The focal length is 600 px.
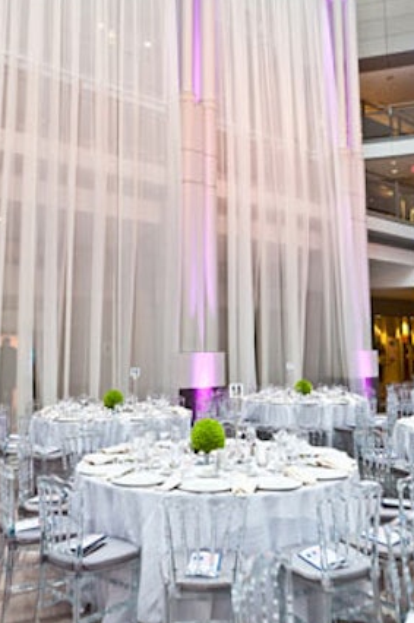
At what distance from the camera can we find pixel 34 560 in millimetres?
4403

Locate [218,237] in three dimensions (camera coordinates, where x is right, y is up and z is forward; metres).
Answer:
(0.20, 1.29, 10.44)

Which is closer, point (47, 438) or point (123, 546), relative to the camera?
point (123, 546)

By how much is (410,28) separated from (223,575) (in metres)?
15.8

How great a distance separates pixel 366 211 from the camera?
13.2 m

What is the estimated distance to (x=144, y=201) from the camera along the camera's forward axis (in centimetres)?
916

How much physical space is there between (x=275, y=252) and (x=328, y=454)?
24.0 ft

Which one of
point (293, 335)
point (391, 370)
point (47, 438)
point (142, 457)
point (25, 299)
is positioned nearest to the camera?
point (142, 457)

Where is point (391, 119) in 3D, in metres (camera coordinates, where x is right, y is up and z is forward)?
(4.44, 4.63, 14.21)

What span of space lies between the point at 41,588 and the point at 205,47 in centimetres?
849

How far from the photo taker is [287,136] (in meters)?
11.5

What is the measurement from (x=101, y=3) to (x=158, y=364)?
554 centimetres

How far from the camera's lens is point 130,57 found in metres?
9.15

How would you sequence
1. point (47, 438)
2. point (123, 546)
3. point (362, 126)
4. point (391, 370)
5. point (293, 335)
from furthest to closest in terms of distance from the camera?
point (391, 370) → point (362, 126) → point (293, 335) → point (47, 438) → point (123, 546)

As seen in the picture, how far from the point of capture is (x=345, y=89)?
12.6 m

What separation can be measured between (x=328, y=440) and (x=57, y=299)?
13.1 ft

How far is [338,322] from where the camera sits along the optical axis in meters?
12.1

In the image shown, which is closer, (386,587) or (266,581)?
(266,581)

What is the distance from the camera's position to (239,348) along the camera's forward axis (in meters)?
10.4

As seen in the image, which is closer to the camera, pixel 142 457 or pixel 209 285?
pixel 142 457

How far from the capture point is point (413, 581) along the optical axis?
3.83 m

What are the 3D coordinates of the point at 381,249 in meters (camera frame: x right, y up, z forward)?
(4.15, 1.49, 14.31)

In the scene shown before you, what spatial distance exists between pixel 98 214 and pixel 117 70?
2368mm
